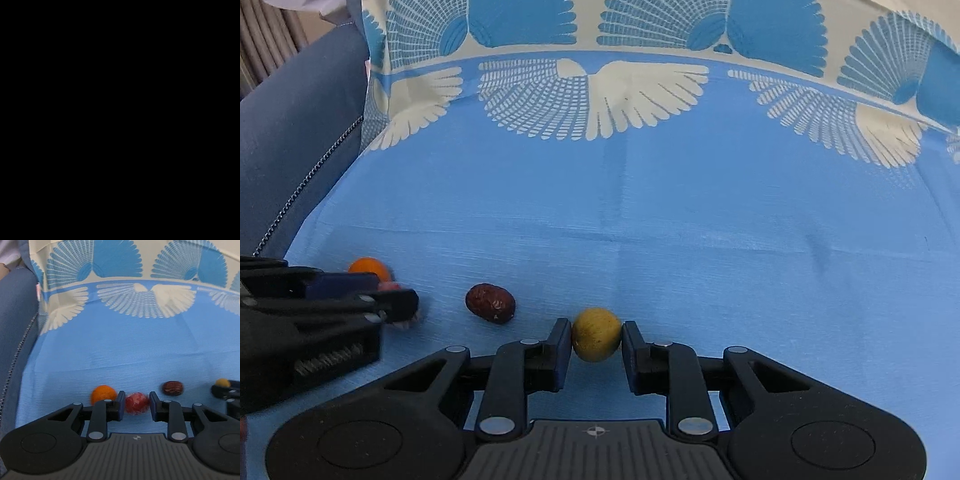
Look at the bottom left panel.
Report the point-to-point distance between the dark red date at (172, 388) and the blue cloth at (142, 347). [mm] No need to be exact. Answer in a sentence. The distance separating the dark red date at (172, 388) and the blue cloth at (142, 347) is roughly 94 mm.
50 mm: is the dark red date at (172, 388) wider than that? (yes/no) No.
